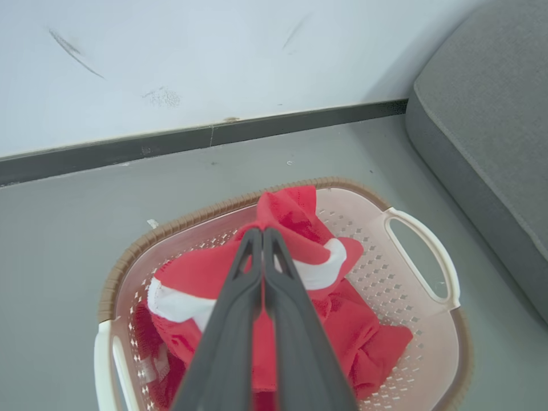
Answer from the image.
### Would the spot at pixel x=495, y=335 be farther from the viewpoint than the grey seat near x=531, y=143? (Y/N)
Y

